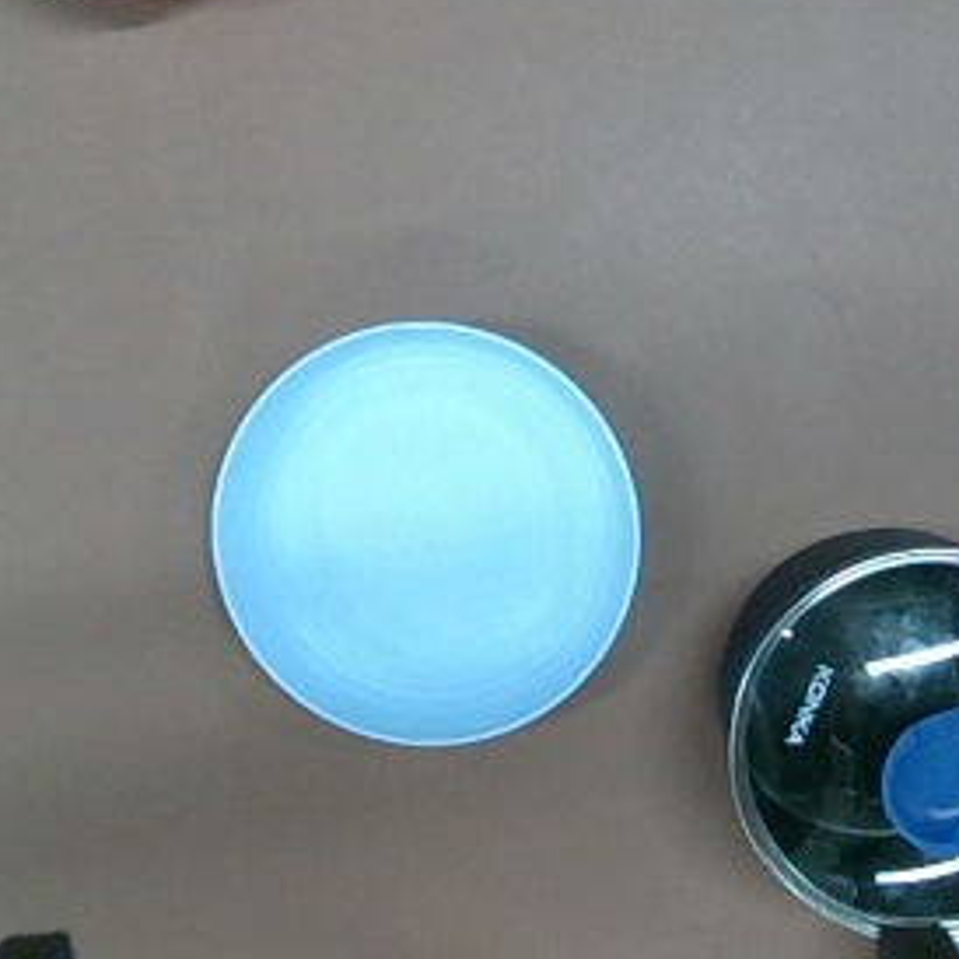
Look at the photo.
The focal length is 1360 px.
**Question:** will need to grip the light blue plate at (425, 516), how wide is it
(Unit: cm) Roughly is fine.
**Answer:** Close to 20 cm.

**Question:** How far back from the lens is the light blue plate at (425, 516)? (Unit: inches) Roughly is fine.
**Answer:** I'd estimate 26 in.

